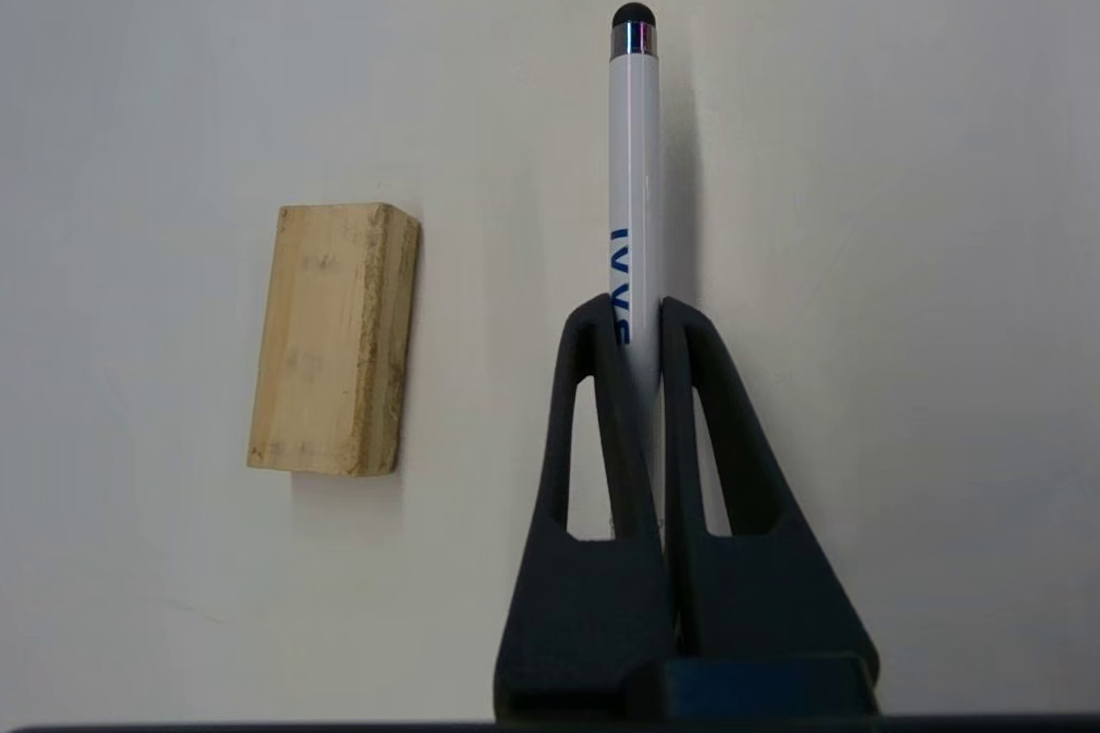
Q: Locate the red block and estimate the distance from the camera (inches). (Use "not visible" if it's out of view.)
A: not visible
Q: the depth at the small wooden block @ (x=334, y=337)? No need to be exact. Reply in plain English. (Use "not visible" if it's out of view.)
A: About 6 inches.
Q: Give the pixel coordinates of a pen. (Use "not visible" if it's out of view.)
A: (x=635, y=166)
